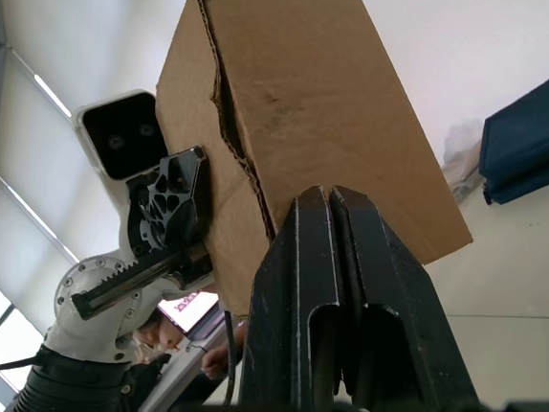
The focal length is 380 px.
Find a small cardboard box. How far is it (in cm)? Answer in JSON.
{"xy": [278, 80], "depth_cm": 11.8}
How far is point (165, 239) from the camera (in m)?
0.170
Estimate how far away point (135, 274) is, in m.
0.160
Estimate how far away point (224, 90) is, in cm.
11.2
